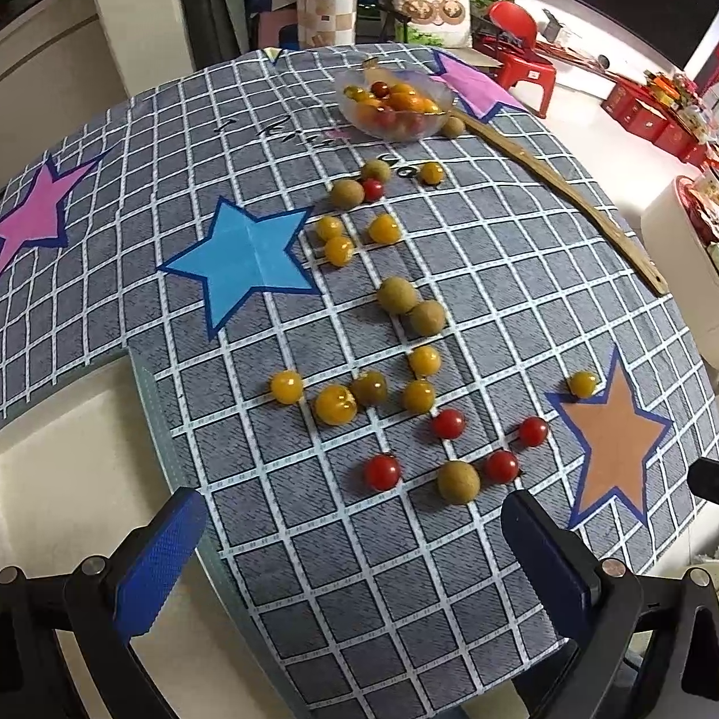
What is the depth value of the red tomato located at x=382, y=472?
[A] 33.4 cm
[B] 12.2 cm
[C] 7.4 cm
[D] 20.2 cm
[D] 20.2 cm
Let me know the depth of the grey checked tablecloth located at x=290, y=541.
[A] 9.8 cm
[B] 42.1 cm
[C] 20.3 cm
[C] 20.3 cm
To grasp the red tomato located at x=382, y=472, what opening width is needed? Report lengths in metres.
0.023 m
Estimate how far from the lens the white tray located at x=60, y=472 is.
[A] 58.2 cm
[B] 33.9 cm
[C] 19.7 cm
[C] 19.7 cm
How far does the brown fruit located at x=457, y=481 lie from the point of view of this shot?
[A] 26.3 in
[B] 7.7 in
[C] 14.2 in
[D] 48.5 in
[B] 7.7 in
